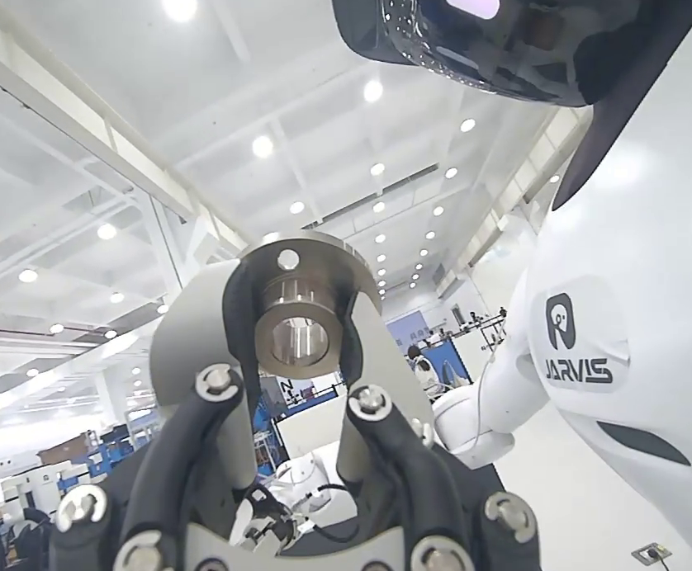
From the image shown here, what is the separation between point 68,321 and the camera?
7.13m

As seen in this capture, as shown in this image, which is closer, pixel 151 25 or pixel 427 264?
pixel 151 25

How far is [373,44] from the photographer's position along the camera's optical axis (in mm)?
332

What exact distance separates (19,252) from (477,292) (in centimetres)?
844.1

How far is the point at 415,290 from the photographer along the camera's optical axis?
9.09 meters

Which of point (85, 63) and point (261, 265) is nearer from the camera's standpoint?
point (261, 265)

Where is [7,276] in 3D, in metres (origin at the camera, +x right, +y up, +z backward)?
(-5.676, 0.171, -5.871)

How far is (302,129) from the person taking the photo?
6.51 metres

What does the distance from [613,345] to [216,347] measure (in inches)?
7.44

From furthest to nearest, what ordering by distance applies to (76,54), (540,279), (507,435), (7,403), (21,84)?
(7,403), (76,54), (21,84), (507,435), (540,279)

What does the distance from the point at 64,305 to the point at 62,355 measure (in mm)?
1180

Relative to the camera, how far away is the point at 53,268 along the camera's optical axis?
6176 millimetres

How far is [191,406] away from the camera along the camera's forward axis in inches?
3.10

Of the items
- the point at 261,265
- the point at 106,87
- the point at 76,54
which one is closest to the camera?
the point at 261,265

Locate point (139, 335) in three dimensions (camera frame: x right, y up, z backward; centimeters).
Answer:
(-438.8, -105.5, -788.5)

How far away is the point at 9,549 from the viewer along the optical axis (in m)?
3.05

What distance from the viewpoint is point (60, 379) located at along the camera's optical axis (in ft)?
23.56

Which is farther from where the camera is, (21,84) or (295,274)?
(21,84)

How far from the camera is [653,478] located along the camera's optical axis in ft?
0.77

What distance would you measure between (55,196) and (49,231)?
0.73 metres

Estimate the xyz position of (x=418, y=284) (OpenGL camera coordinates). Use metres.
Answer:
(1.609, 0.021, -9.197)

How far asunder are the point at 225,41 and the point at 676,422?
20.001 feet

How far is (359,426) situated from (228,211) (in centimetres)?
786.0
